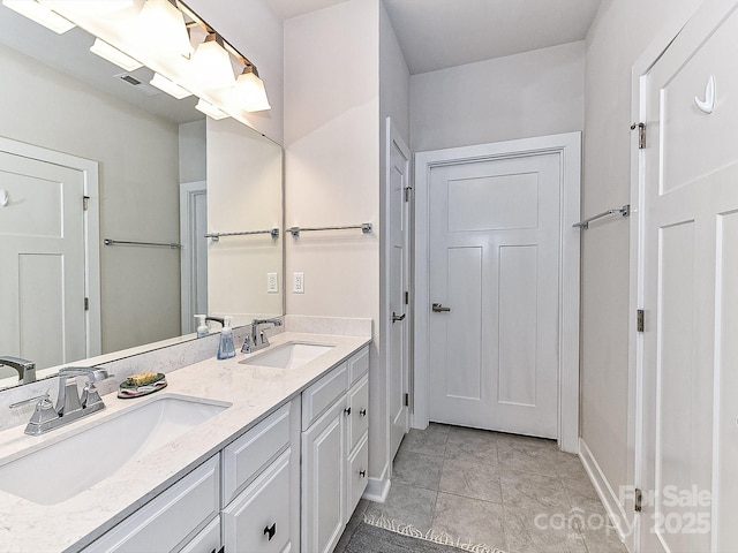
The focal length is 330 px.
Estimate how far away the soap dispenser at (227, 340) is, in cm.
144.0
